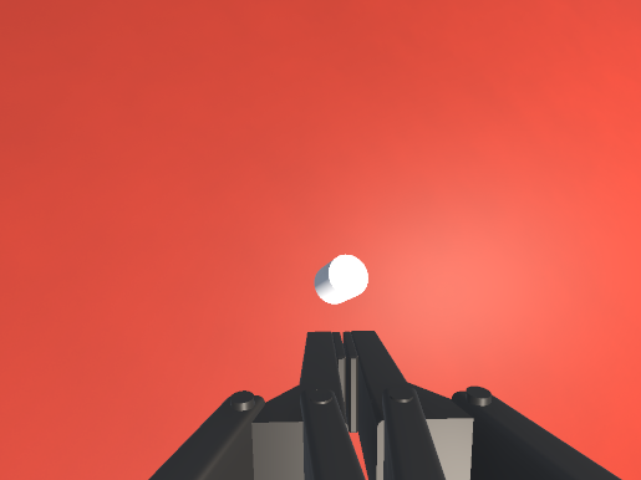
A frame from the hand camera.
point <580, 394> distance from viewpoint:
26.6 centimetres
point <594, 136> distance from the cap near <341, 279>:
31.3 centimetres
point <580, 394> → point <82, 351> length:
29.7 centimetres
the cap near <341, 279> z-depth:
20.5 centimetres
